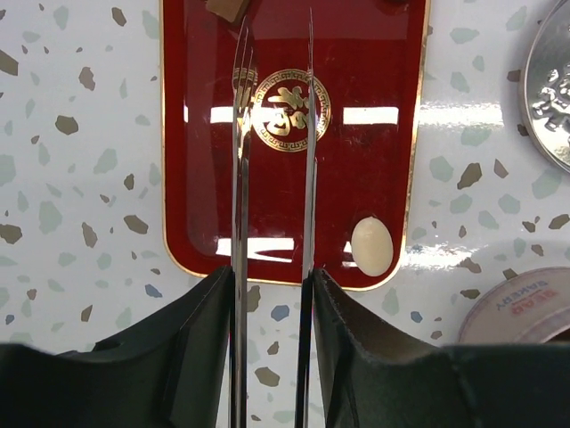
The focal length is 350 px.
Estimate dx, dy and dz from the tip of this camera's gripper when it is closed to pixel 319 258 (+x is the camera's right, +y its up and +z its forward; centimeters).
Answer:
(2.9, -0.6, 10.7)

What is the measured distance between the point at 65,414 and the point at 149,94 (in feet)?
0.82

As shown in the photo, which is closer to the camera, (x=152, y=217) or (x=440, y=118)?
(x=440, y=118)

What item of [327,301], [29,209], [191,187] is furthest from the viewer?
[29,209]

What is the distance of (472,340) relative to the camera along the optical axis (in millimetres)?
236

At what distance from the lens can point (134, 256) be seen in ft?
0.91

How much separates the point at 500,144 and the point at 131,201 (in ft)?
0.88

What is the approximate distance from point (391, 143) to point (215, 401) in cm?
19.1

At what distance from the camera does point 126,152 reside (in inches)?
10.30

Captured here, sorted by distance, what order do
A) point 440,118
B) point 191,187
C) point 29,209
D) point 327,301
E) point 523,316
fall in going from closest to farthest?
point 327,301
point 523,316
point 440,118
point 191,187
point 29,209

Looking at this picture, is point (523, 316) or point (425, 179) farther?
point (425, 179)

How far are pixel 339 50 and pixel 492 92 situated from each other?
4.07 inches

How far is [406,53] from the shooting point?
0.22 m

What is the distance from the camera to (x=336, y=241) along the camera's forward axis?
0.825ft

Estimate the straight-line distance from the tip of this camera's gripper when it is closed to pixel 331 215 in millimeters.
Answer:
111

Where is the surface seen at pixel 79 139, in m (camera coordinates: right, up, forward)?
(-0.162, 0.059, 0.264)

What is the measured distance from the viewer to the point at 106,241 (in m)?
0.28

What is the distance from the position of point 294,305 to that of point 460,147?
0.16 metres

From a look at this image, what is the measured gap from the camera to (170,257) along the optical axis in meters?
0.25

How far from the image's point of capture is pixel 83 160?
26.7 cm

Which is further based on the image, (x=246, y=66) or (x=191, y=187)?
(x=191, y=187)

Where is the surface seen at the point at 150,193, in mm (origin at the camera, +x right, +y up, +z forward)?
(-108, 18, 265)

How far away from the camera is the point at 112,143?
0.26m

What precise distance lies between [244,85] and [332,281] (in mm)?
169

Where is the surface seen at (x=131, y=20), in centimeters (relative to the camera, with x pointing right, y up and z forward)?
(-11.3, 14.0, 24.4)

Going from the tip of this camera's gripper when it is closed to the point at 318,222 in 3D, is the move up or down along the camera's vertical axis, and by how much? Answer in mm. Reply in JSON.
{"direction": "up", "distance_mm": 20}

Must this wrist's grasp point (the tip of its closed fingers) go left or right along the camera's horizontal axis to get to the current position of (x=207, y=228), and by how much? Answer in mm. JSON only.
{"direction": "left", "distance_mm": 54}
